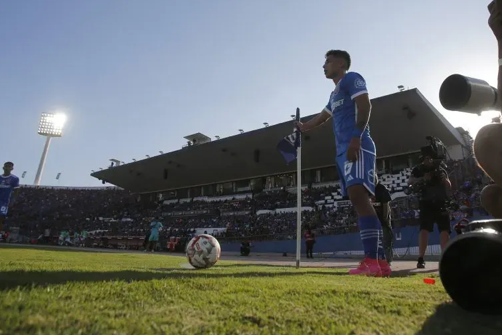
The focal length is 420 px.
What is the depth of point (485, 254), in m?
1.252
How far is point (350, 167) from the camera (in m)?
2.671
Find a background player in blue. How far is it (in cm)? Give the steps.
Pixel: (352, 154)
Endpoints: (334, 50), (375, 274)
Size in the image = √((375 - 334)² + (274 - 50)²) = 228 px
Physical size ≈ 149.6 cm
Distance from the camera = focal length · physical size / size in the image = 420 · 149.6 / 228 = 275.6 cm
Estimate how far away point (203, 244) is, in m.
3.131
